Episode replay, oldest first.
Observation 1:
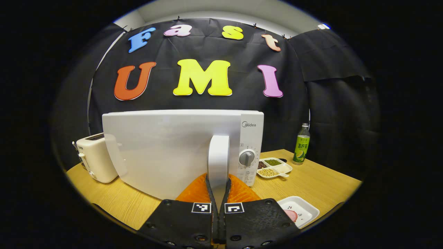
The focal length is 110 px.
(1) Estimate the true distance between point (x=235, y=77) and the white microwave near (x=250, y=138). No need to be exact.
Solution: 56 cm
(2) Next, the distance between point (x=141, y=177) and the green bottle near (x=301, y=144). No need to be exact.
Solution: 54 cm
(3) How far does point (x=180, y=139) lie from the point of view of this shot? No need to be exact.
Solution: 14 cm
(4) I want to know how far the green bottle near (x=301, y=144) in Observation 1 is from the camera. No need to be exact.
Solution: 36 cm
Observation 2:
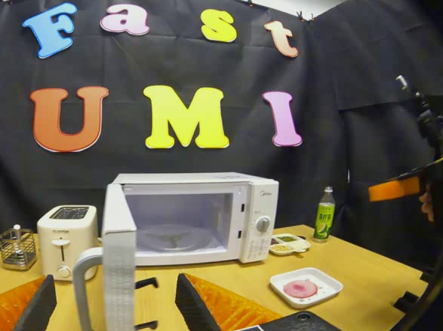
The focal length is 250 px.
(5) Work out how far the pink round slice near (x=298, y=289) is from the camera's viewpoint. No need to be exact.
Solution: 45 cm
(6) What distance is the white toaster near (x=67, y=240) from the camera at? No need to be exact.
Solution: 39 cm
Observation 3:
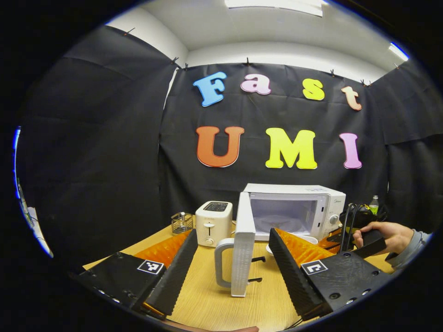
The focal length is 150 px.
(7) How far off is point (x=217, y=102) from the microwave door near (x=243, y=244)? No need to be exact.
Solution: 103 cm
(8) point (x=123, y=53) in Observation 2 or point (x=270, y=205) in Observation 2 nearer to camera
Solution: Point (x=270, y=205) in Observation 2
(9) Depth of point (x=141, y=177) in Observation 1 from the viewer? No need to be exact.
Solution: 16 cm
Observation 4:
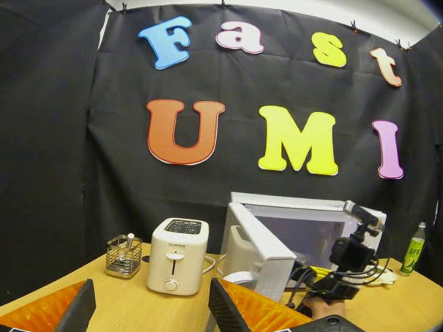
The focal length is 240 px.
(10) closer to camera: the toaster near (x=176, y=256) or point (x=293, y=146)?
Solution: The toaster near (x=176, y=256)
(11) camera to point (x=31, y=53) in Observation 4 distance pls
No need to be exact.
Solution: 56 cm
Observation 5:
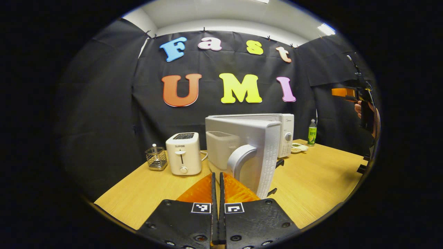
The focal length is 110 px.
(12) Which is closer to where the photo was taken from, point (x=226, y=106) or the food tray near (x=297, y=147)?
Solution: The food tray near (x=297, y=147)
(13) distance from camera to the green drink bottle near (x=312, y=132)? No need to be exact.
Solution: 54 cm
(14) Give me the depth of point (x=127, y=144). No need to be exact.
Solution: 60 cm
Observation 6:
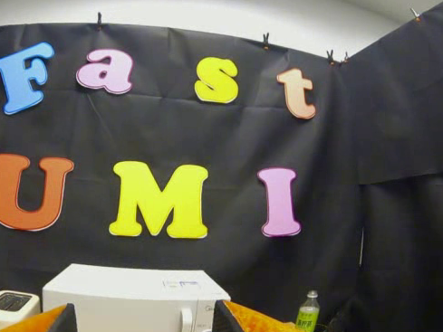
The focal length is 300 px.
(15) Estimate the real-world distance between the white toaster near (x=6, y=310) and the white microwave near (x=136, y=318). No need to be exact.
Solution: 31 cm
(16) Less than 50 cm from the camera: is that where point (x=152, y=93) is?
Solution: No
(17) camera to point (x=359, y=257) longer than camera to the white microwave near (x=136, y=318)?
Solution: Yes
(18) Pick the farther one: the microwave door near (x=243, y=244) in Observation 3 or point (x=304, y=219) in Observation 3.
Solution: Point (x=304, y=219) in Observation 3
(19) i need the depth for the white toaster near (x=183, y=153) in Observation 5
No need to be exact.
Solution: 37 cm
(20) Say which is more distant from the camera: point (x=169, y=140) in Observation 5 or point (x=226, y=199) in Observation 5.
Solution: Point (x=169, y=140) in Observation 5
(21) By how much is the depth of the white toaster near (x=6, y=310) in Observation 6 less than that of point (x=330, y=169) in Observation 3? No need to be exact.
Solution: 34 cm
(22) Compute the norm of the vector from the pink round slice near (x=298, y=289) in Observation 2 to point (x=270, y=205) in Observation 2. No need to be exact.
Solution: 24 cm
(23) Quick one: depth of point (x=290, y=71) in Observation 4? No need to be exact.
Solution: 97 cm
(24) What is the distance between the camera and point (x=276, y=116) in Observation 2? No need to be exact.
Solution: 109 cm
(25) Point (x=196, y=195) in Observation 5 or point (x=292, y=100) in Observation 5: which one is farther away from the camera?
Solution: Point (x=292, y=100) in Observation 5
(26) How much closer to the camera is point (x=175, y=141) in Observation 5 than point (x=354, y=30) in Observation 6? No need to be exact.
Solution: 158 cm
